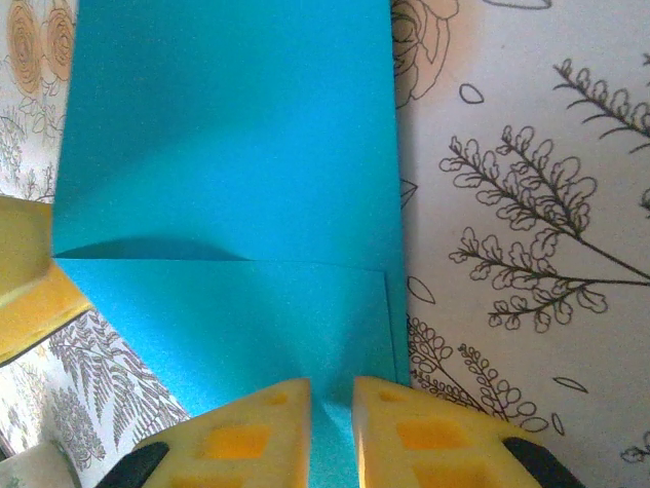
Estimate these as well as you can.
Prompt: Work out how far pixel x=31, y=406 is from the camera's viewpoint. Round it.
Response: 29 centimetres or so.

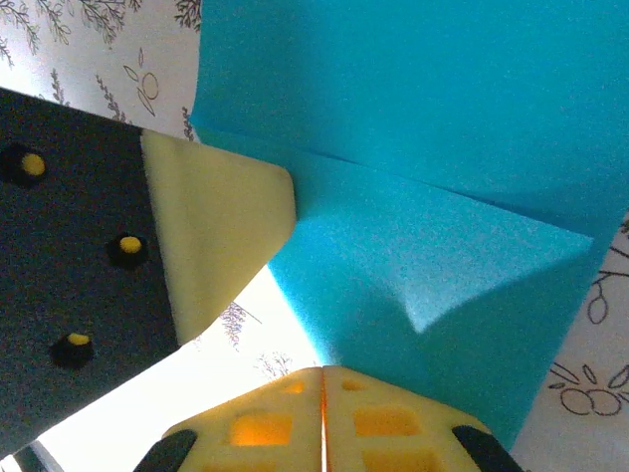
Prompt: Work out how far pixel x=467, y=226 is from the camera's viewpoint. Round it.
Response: 7 centimetres or so.

